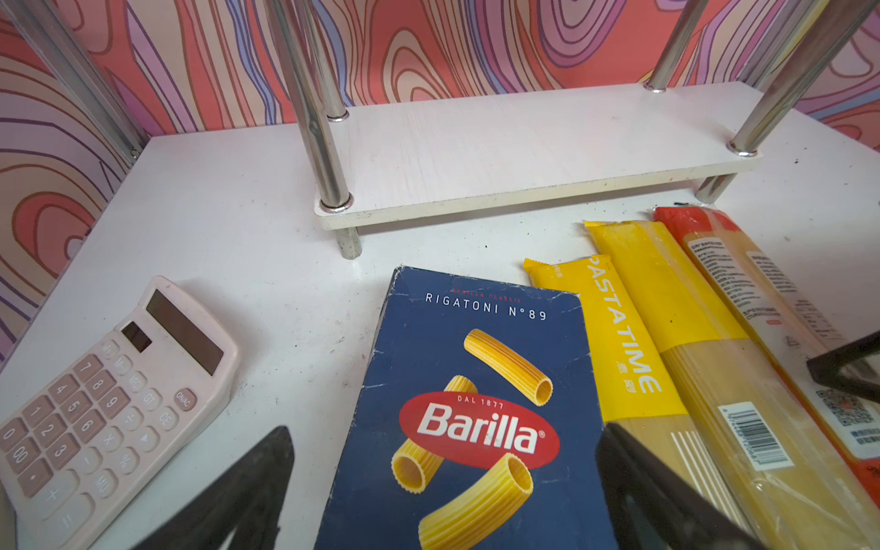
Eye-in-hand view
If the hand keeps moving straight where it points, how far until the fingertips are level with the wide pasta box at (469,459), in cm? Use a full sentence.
The wide pasta box at (469,459) lies ahead of the gripper tips, along the gripper axis, by 4.1 cm.

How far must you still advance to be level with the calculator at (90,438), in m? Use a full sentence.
Looking down the gripper's axis, the fingertips are behind the calculator at (90,438) by 0.081 m.

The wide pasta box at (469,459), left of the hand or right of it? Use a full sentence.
To bring the tool in line with the wide pasta box at (469,459), nudge it right.

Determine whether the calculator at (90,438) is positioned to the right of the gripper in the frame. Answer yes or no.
No

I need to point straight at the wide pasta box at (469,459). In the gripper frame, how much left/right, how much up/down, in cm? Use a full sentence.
In gripper coordinates, pointing the fingers straight at the wide pasta box at (469,459) calls for a shift of 1.5 cm right and 6.7 cm down.

